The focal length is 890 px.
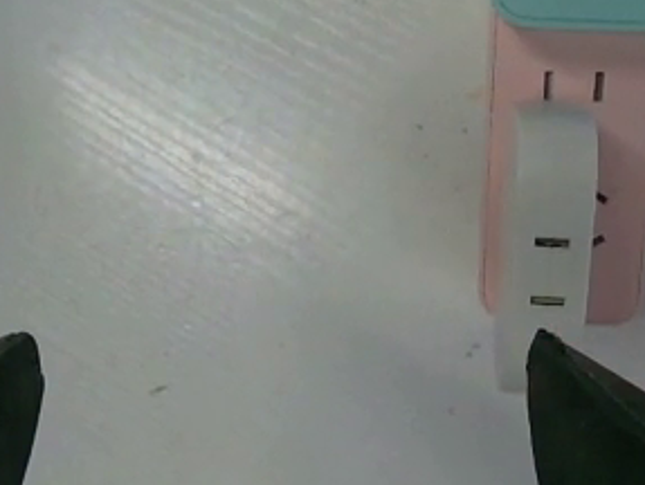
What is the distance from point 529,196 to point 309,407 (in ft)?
0.456

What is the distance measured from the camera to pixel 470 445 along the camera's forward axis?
0.947 feet

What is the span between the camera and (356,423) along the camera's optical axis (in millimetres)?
295

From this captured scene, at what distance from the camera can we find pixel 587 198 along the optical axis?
7.19 inches

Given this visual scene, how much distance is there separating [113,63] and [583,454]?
0.705 ft

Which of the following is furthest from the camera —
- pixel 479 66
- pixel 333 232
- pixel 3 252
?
pixel 3 252

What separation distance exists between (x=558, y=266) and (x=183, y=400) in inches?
6.43

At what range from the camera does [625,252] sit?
0.240m

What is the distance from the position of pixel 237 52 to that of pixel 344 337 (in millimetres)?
97

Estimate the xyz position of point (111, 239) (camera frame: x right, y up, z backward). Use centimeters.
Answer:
(-7.2, 0.1, -29.8)

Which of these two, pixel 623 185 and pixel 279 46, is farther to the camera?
pixel 279 46

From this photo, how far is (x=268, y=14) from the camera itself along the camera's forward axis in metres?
0.271

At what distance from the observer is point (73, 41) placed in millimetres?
286

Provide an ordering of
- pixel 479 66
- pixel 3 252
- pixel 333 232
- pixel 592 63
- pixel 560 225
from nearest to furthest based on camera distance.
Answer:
pixel 560 225 < pixel 592 63 < pixel 479 66 < pixel 333 232 < pixel 3 252

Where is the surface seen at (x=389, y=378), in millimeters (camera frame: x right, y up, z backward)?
(22, -44, -289)

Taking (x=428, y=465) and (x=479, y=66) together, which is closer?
(x=479, y=66)

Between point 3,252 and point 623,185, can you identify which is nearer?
point 623,185

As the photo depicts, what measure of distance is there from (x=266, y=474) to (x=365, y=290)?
0.251ft

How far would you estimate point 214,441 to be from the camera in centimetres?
30.8

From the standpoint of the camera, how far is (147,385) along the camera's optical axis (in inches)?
12.12

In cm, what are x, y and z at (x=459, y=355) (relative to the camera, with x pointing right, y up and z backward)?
(4.4, -3.6, -28.3)

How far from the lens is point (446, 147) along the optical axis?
269 mm

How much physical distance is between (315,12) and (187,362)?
124mm
